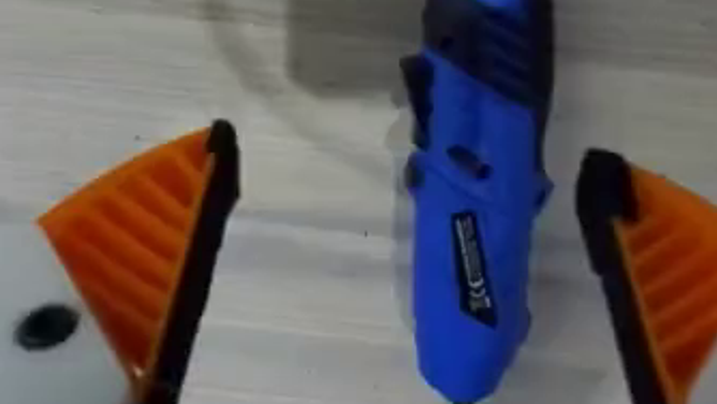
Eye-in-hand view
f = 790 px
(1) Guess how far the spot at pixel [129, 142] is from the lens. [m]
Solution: 0.331 m
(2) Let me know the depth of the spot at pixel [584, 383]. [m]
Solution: 0.367 m
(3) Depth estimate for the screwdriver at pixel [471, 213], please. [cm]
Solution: 28.4 cm
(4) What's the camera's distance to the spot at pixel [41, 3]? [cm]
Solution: 30.6 cm
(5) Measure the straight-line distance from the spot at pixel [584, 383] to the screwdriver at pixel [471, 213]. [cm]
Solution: 13.1 cm
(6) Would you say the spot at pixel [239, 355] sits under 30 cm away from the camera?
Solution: No
